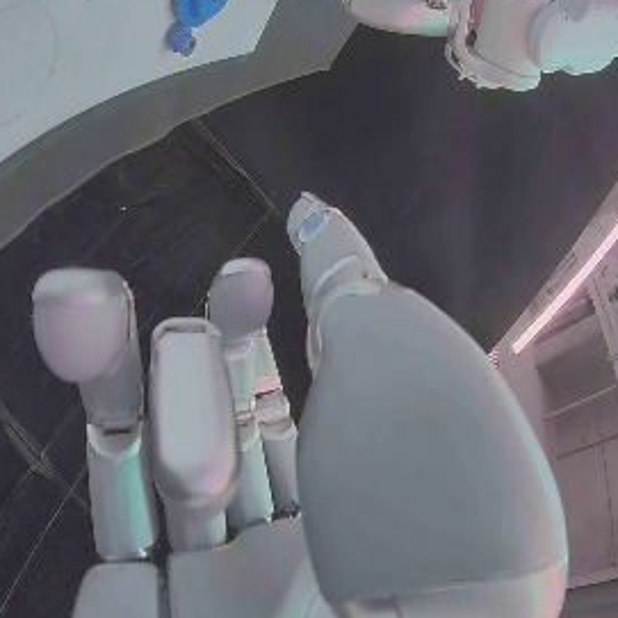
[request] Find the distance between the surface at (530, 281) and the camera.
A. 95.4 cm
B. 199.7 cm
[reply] A
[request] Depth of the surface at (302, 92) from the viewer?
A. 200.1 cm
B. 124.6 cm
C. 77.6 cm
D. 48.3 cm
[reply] C
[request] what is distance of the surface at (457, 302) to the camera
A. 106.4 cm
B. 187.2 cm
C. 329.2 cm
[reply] A
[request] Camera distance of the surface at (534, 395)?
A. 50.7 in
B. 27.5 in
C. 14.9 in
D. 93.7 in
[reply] D
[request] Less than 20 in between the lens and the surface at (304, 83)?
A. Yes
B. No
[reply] B
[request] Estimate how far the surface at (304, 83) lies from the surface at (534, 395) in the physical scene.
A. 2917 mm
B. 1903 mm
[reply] A
